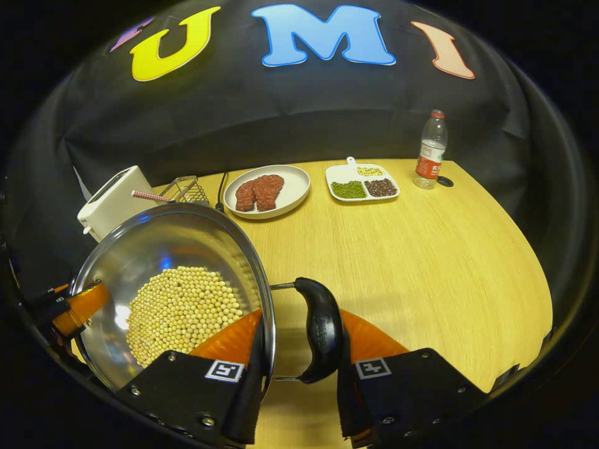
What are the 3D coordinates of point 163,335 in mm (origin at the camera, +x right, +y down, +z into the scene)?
(-140, 130, 141)

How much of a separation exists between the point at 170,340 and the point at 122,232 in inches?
6.11

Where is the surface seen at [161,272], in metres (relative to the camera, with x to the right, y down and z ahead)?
(-0.172, 0.068, 0.202)

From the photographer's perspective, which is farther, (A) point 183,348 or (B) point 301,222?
(B) point 301,222

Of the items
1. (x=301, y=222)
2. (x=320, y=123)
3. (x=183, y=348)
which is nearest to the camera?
(x=183, y=348)

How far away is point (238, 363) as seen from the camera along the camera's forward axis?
6.3cm

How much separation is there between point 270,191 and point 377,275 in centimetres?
30.0

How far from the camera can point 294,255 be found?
32.9 cm

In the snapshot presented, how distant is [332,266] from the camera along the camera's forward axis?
302mm

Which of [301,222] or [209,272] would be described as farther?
[301,222]

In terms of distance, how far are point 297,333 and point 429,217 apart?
1.118ft

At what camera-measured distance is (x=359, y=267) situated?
0.293 metres

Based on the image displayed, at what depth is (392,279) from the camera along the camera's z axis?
10.50 inches

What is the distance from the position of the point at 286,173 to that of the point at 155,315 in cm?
45.8

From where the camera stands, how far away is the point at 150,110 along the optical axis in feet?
1.266

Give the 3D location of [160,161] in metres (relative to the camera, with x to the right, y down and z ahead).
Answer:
(-0.477, -0.249, 0.536)

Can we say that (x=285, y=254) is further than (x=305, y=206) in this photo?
No

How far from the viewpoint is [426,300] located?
22.6 centimetres

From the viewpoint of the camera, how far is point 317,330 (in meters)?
0.094

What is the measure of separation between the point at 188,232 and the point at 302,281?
5.62 inches

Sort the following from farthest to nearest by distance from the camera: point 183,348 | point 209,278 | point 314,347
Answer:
point 209,278 → point 183,348 → point 314,347

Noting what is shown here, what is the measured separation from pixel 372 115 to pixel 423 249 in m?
0.408

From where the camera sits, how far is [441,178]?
0.443 m
